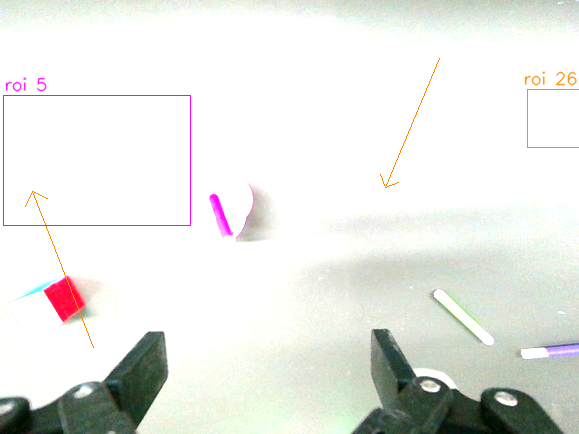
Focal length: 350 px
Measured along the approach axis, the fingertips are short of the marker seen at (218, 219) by 31 centimeters.
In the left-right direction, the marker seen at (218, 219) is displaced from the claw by 9 centimeters left.
